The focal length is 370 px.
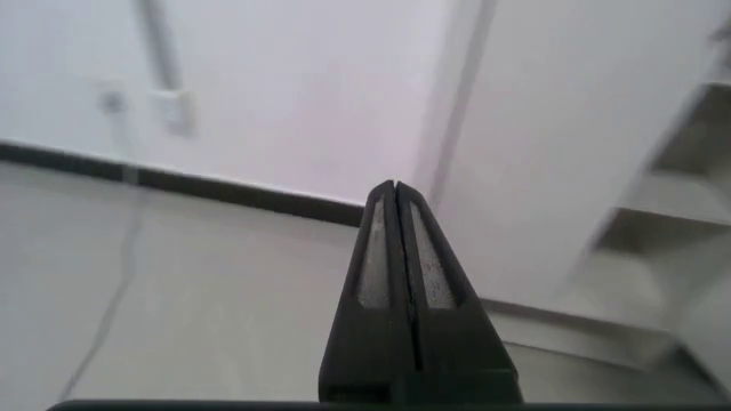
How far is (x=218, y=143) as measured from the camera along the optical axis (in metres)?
0.892

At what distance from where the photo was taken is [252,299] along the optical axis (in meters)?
0.823

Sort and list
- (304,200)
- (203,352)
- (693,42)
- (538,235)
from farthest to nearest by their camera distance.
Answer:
(304,200) > (203,352) > (538,235) > (693,42)

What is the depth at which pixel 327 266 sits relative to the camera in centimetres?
88.7

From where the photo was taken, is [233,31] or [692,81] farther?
[233,31]

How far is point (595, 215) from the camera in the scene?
567mm

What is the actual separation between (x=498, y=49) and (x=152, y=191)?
0.933m

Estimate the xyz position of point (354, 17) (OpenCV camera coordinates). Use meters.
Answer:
(-0.015, -0.362, 0.693)

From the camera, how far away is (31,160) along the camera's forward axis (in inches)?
39.21

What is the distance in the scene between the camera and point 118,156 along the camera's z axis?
960mm

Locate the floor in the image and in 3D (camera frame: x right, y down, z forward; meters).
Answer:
(171,297), at (-0.421, 0.193, 0.812)

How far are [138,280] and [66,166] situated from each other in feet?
1.414

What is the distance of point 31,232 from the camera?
0.895 metres

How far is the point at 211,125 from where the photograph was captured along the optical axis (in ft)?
2.833

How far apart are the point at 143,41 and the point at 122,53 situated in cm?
6.9

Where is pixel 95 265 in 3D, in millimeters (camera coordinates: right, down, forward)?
(-620, 129, 851)

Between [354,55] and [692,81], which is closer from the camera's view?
[692,81]

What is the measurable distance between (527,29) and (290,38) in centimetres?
47.6
